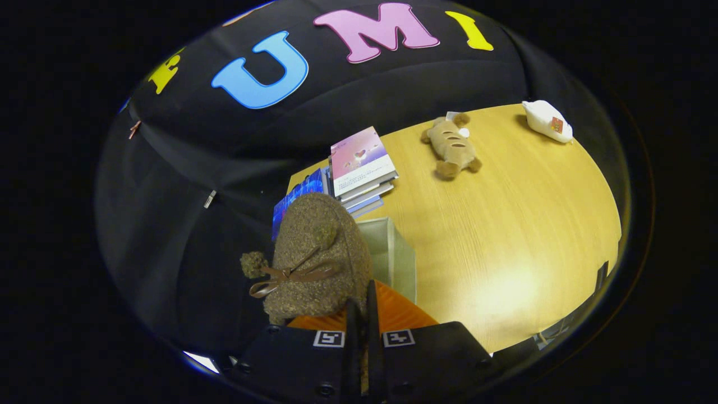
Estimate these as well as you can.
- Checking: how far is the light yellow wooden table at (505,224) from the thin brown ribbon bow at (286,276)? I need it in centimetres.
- Roughly 40.2 centimetres.
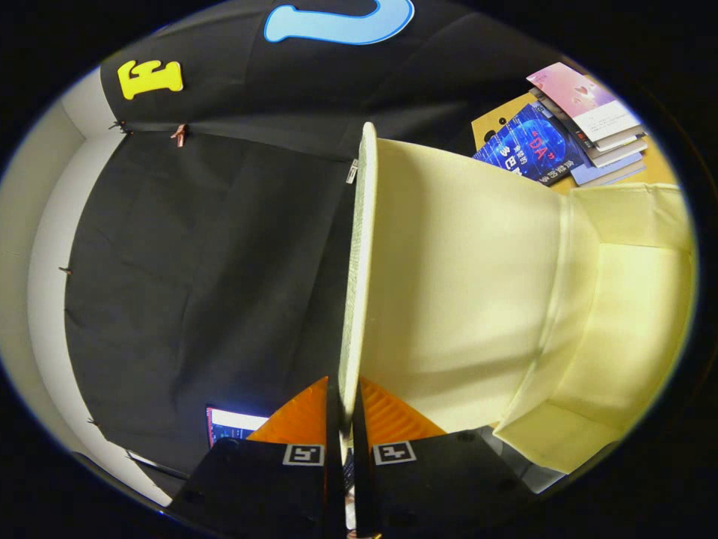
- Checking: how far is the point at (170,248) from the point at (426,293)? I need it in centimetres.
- Roughly 82.8 centimetres.
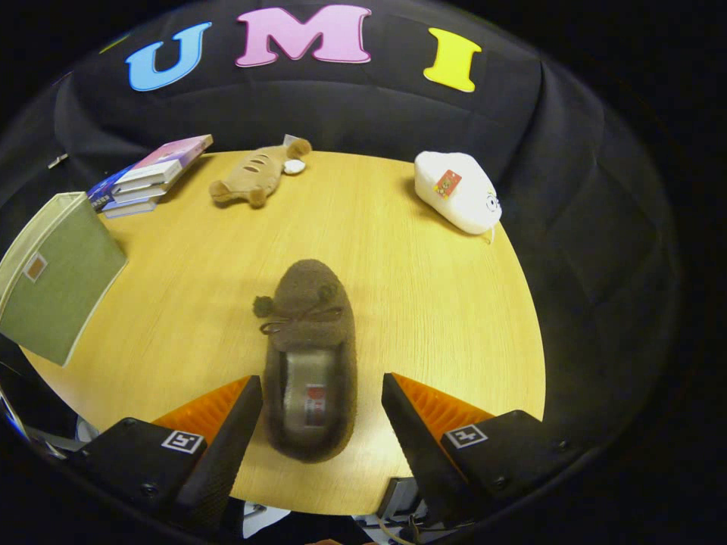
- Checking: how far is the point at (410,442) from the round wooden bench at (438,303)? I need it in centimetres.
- Roughly 23.9 centimetres.
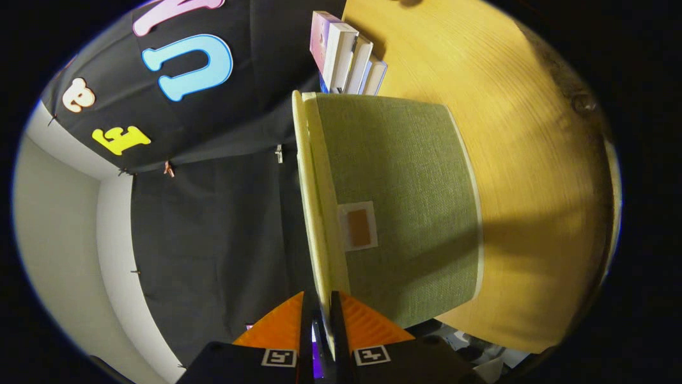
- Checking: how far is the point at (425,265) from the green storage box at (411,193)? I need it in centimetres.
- Roughly 7.5 centimetres.
